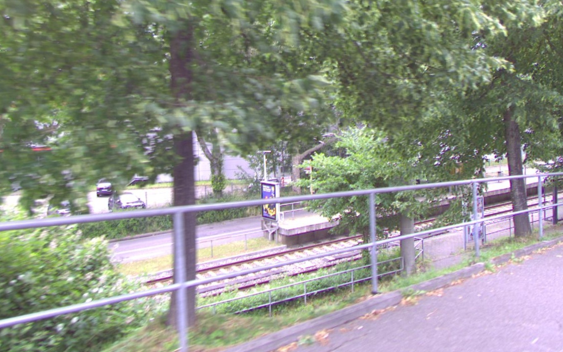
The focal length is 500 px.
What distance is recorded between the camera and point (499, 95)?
9923 mm

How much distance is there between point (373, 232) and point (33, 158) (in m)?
16.9

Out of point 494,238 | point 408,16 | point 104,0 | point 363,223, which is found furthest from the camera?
point 494,238

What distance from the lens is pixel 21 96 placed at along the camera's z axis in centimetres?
314

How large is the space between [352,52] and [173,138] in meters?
2.14

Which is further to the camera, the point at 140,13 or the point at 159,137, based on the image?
the point at 159,137

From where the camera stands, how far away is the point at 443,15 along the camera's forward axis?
401cm

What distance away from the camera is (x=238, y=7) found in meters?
2.52

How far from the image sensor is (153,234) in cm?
3150

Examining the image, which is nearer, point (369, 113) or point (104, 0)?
point (104, 0)

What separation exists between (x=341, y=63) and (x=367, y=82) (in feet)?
3.06

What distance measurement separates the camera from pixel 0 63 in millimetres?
2866

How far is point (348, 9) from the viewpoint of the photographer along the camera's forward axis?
240 centimetres

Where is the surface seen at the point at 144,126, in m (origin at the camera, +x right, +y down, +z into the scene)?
(-0.87, -0.30, 3.10)

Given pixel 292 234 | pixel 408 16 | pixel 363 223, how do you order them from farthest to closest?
pixel 292 234, pixel 363 223, pixel 408 16

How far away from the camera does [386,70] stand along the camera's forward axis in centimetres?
462

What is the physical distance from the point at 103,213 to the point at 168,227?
5658mm

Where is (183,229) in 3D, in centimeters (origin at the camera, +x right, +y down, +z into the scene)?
(-646, 339, 3288)

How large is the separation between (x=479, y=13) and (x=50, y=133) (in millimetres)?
3120

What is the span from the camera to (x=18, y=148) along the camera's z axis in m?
3.02

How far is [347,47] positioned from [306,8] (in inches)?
104

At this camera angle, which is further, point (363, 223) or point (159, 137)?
point (363, 223)

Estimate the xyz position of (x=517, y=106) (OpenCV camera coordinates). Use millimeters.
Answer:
(3588, -1027, 7900)
